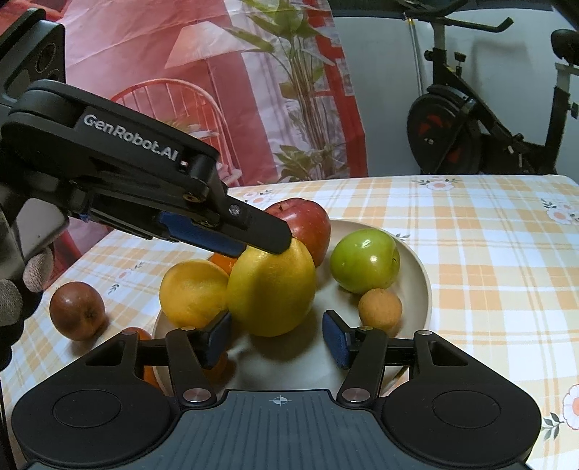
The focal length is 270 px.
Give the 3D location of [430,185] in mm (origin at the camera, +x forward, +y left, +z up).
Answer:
(304, -200, 88)

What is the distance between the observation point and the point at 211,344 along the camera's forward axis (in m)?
0.098

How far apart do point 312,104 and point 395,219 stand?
0.684 meters

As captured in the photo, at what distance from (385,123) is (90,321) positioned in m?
1.521

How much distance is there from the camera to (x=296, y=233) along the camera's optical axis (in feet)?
0.615

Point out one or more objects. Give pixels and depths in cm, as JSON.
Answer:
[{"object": "dark red-brown fruit", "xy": [76, 310], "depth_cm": 20.8}, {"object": "cream plate", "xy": [421, 274], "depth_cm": 15.2}, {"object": "green apple", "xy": [366, 260], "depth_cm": 16.2}, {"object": "yellow citrus", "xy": [193, 293], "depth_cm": 16.9}, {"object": "red apple", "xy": [308, 220], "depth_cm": 18.9}, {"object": "big lemon", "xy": [271, 289], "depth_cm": 12.9}]

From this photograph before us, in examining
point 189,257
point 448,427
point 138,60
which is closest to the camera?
point 448,427

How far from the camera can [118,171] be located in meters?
0.074

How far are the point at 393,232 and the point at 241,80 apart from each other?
0.659m

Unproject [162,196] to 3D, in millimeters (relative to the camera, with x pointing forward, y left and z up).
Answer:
(90, 42, 21)

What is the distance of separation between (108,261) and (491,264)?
50.1 cm

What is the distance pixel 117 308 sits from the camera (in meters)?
0.268

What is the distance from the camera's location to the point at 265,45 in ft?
2.065

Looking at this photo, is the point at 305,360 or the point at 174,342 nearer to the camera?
the point at 174,342

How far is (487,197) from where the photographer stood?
0.803 ft

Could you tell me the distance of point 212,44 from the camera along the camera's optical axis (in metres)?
0.563

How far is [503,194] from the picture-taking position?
0.784 ft

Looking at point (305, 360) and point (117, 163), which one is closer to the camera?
point (117, 163)
